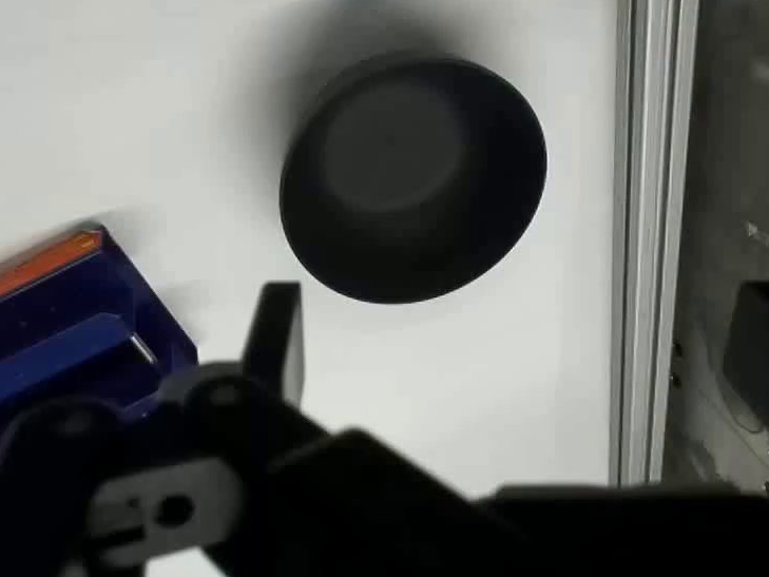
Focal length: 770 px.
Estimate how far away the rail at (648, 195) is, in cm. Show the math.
True size ~ 4.7 cm
Edge pixels: (614, 195), (683, 197)
Apparent size = sqrt((683 - 614)**2 + (197 - 195)**2) = 69 px
Distance from the camera = focal length * true size / apparent size = 770 * 4.7 / 69 = 52.4 cm
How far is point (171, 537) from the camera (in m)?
0.115
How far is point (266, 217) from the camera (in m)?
0.510
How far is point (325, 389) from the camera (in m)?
0.603
